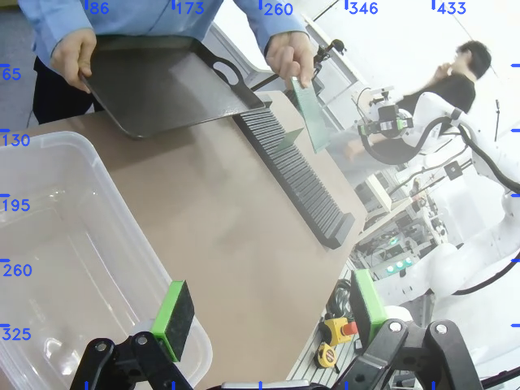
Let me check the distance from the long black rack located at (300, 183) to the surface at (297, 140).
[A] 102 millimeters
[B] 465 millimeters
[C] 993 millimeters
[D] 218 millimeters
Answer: D
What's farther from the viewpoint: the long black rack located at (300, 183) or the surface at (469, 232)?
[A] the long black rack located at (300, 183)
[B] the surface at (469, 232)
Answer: B
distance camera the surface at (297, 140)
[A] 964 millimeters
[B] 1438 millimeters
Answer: A
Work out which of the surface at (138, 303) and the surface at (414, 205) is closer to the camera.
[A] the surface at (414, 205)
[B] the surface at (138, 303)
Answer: B
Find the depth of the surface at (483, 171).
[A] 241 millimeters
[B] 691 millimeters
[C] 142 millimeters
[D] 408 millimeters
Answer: B
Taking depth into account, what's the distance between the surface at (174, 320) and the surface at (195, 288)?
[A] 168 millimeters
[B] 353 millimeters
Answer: B
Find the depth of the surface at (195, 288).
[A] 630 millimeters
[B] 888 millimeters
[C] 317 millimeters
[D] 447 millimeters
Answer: D
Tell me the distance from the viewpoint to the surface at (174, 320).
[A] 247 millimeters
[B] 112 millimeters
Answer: B
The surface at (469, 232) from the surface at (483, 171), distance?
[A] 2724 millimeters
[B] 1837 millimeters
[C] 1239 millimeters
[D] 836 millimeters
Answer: B
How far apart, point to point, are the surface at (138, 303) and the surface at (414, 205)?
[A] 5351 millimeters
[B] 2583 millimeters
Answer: B
